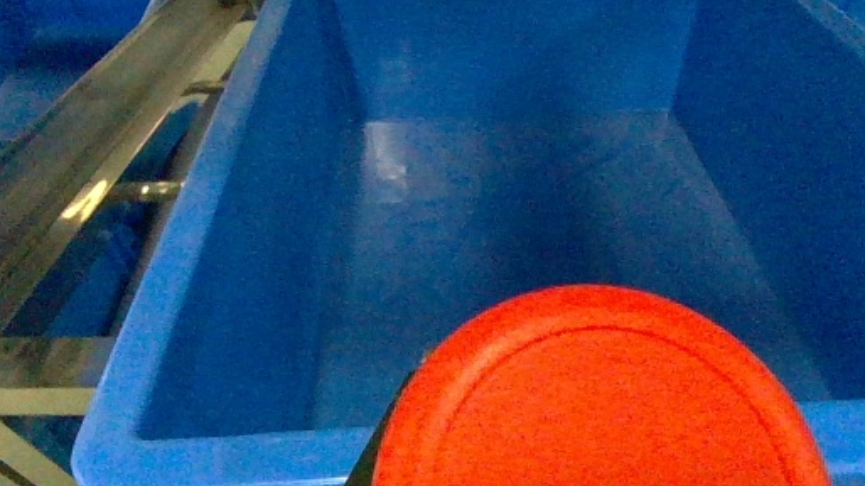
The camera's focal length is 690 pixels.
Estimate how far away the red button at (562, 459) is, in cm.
6.3
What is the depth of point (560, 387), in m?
0.06
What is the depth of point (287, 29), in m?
0.43
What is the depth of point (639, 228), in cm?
53.7
